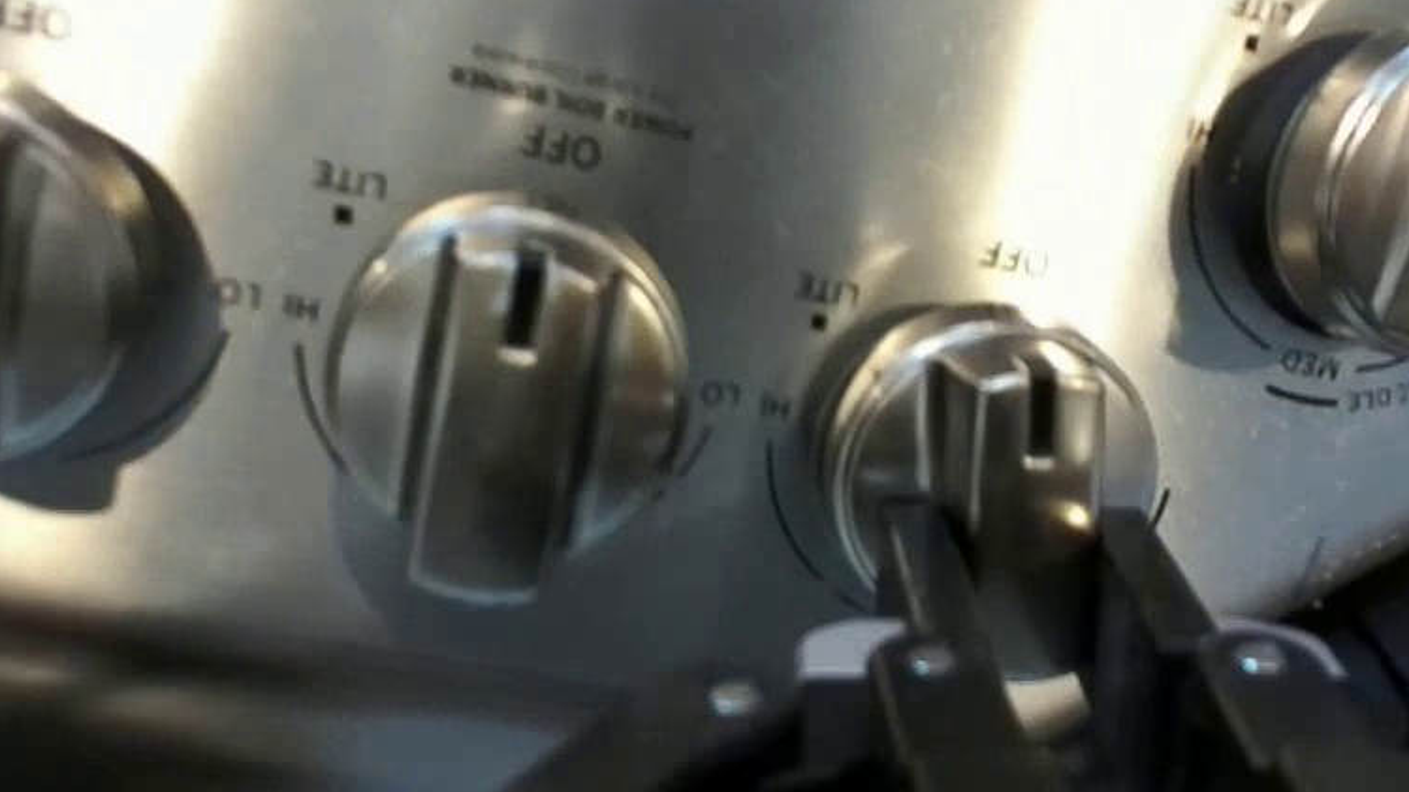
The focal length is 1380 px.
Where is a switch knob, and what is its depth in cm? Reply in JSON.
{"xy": [510, 367], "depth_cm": 13.9}
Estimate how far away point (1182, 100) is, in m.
0.18
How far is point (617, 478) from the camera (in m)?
0.16
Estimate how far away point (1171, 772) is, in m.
0.13
